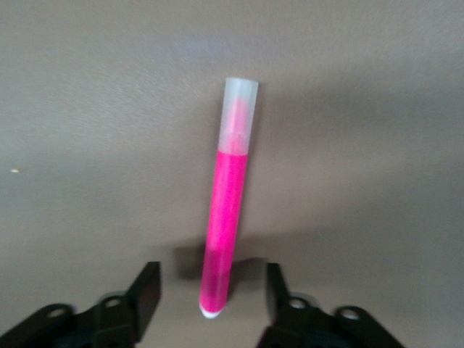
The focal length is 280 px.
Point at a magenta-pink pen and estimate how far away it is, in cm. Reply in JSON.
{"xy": [241, 92], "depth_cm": 13.5}
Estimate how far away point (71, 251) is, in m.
0.174
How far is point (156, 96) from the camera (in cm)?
14.6
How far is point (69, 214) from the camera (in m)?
0.168
